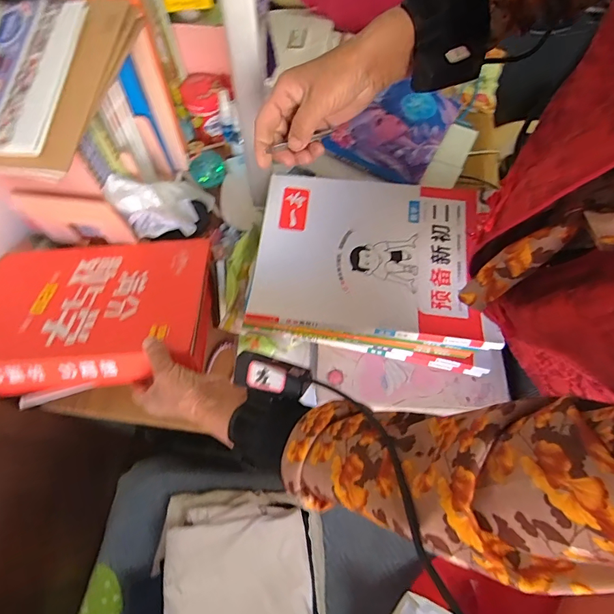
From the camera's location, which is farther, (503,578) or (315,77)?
(315,77)

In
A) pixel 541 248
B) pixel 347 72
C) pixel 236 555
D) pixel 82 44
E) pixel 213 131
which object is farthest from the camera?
pixel 213 131

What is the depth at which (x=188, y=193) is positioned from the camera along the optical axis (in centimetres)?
66.6

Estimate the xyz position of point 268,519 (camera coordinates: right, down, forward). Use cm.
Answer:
(-5.8, 31.6, 59.7)

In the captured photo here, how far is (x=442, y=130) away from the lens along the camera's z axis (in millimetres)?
671

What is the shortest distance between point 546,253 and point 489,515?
0.166 meters

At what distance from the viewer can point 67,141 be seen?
423 mm

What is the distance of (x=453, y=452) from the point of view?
253 mm

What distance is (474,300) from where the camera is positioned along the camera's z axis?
0.999 ft

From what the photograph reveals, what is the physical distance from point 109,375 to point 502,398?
1.550 ft

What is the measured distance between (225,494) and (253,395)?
0.400 m

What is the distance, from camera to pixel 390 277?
0.490m

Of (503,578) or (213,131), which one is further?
(213,131)

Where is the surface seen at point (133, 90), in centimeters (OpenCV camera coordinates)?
(-25.2, -31.4, 58.0)

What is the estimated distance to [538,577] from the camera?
0.741ft

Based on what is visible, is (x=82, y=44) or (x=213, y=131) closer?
(x=82, y=44)

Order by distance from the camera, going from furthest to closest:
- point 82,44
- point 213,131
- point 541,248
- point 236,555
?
point 213,131 > point 236,555 > point 82,44 > point 541,248

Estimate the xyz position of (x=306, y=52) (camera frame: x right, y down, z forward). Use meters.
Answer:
(-0.001, -0.490, 0.771)

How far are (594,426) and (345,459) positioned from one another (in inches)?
6.28

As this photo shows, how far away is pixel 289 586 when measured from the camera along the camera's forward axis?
1.915 ft

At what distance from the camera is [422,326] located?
46.2 centimetres

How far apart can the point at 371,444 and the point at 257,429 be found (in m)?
0.108

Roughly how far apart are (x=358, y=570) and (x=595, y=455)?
60.5cm
